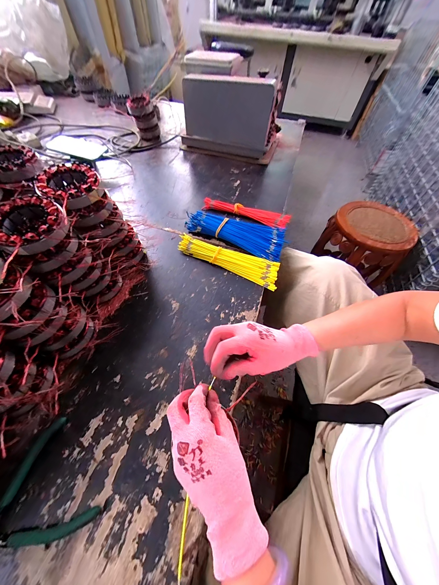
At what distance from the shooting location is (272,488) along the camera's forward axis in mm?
692

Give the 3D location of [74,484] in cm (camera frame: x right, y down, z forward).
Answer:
(-19.1, 25.2, 26.6)

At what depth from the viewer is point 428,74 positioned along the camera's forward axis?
3.655 ft

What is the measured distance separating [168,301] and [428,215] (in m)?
1.071

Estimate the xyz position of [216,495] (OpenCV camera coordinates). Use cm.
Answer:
(-0.3, 19.8, 19.7)

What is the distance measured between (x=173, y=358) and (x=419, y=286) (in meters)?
0.958

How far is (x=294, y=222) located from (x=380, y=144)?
3.076 feet

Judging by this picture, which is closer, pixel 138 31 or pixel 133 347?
pixel 133 347

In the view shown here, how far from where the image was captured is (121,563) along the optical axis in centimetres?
22.9

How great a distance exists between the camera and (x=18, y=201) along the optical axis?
28.2 cm

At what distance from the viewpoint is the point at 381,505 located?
9.77 inches

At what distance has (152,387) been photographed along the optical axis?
331mm

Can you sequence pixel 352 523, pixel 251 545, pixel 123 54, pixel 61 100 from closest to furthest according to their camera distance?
1. pixel 251 545
2. pixel 352 523
3. pixel 61 100
4. pixel 123 54

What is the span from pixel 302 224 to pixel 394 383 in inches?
51.23

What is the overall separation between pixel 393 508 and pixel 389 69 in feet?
9.094

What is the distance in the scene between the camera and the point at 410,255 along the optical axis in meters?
0.843

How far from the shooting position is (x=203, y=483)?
0.201 meters

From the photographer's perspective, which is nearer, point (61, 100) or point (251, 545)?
point (251, 545)

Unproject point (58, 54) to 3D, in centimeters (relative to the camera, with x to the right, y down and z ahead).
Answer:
(-88.7, -131.4, 111.7)

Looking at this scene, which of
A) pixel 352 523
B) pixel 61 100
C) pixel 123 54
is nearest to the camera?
pixel 352 523

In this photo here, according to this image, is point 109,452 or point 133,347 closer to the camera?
point 109,452

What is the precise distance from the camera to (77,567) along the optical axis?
8.99 inches

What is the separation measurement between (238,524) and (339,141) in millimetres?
2869
